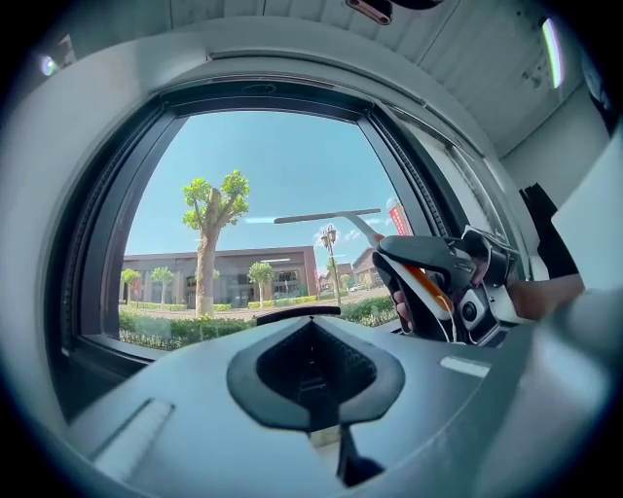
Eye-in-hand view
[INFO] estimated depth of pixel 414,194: 0.32 meters.
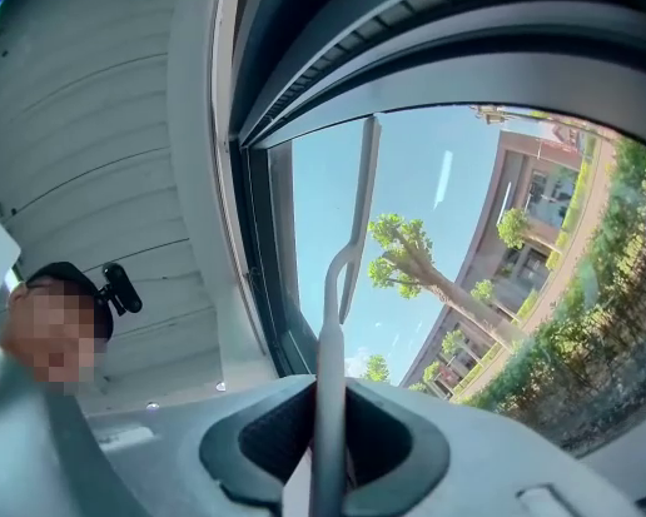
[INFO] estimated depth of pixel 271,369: 0.71 meters.
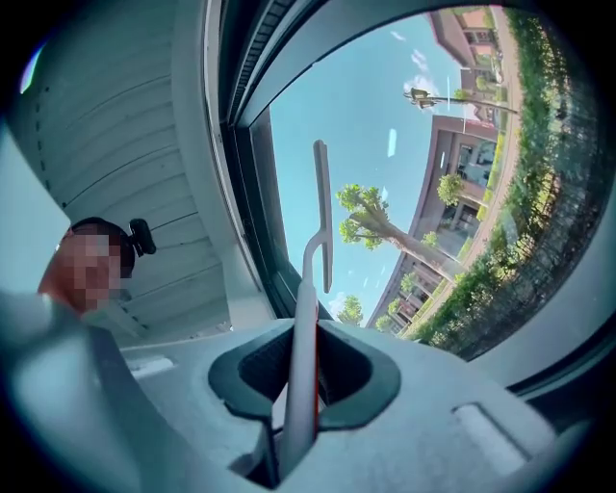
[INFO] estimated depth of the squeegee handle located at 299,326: 0.10 meters.
